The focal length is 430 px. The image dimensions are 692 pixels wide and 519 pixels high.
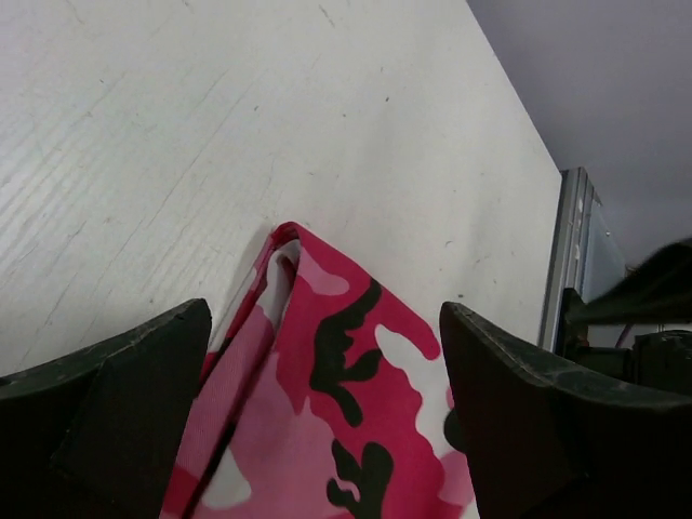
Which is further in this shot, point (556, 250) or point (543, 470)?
point (556, 250)

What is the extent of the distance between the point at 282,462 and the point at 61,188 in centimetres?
14.9

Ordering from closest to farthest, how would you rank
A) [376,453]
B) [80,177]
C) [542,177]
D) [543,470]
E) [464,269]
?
1. [543,470]
2. [80,177]
3. [376,453]
4. [464,269]
5. [542,177]

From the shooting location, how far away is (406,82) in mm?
323

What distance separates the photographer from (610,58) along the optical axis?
45.8cm

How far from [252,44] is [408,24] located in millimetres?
164

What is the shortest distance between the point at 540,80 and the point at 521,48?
0.050 meters

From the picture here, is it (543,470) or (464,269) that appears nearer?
(543,470)

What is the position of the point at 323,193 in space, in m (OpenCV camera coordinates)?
(-0.008, -0.042, 0.253)

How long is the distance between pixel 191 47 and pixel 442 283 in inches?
9.21

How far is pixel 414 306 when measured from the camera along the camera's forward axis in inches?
12.00

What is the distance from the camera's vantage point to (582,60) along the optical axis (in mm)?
468

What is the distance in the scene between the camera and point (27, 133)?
0.500ft

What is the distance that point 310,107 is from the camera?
0.825ft

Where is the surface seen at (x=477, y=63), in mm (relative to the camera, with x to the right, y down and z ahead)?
(136, -195, 411)

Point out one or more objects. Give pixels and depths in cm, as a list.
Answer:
- trousers [346,378]: 22.7 cm

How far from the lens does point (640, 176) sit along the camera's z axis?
22.94 inches

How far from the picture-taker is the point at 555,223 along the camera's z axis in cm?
55.3
